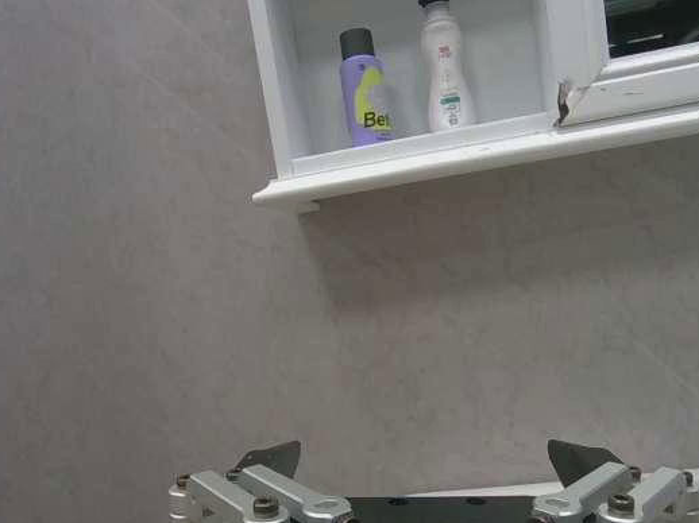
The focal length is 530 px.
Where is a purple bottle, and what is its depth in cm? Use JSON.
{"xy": [370, 120], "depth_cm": 53.5}
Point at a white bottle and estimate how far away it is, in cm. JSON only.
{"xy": [451, 103], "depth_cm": 53.8}
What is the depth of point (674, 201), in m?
0.574
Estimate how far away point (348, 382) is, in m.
0.656
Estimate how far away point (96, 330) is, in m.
0.697
